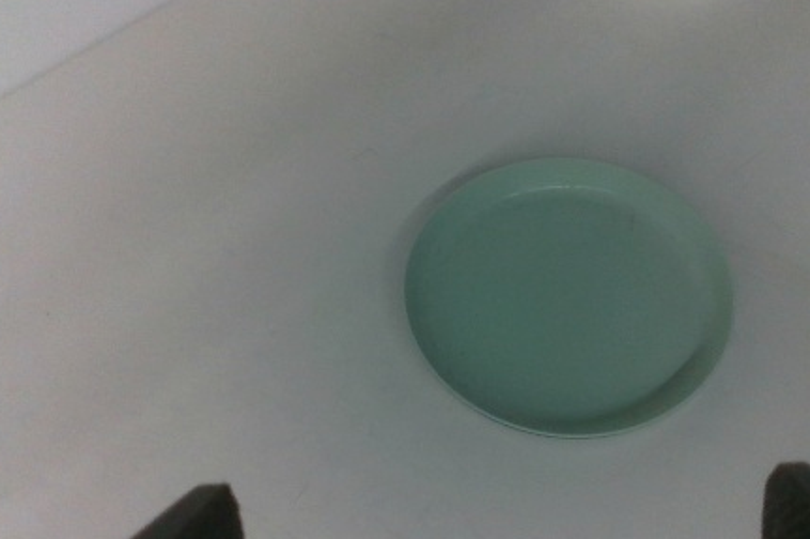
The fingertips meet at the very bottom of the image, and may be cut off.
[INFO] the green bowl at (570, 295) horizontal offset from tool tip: right 0.048 m
